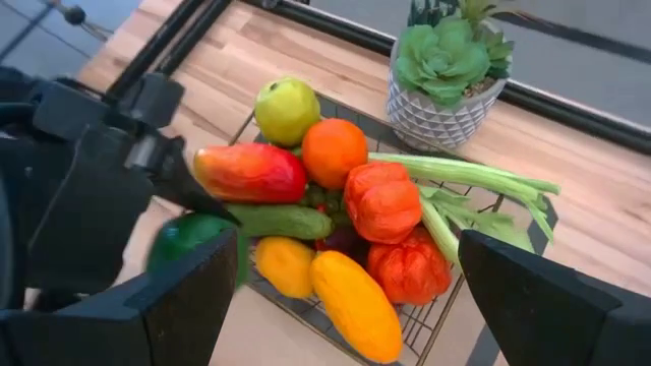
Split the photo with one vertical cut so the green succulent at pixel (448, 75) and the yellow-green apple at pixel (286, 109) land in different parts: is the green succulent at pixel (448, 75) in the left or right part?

right

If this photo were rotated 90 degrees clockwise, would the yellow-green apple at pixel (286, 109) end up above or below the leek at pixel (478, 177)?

above

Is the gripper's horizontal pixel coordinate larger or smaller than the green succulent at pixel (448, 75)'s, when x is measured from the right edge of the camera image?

larger

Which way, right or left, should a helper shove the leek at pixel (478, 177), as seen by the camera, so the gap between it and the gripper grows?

right

